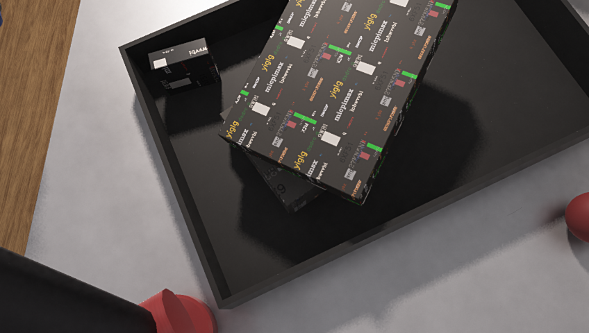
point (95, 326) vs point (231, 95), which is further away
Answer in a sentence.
The farther one is point (231, 95).
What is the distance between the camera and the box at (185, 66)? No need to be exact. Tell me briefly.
Depth: 638 mm.
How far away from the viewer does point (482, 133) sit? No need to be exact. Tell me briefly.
646 mm.
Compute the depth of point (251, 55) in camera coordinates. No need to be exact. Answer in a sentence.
That's 712 mm.
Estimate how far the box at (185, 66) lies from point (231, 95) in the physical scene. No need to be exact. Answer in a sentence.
I'd say 86 mm.
